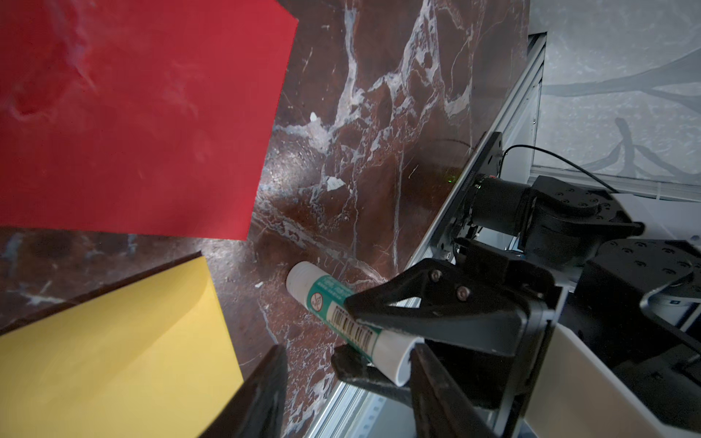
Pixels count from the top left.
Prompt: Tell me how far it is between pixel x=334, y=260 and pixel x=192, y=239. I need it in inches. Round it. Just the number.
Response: 4

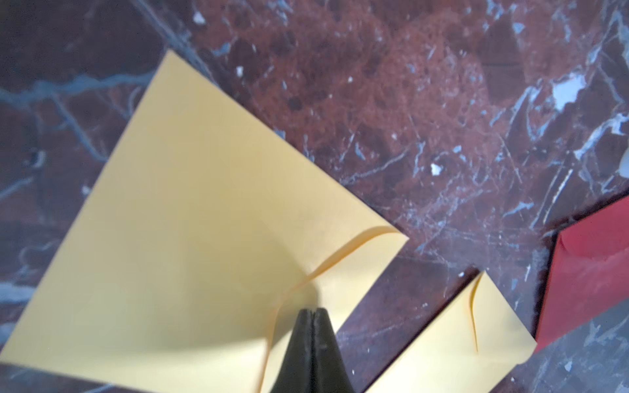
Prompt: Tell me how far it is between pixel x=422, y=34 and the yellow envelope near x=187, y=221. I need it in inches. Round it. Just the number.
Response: 4

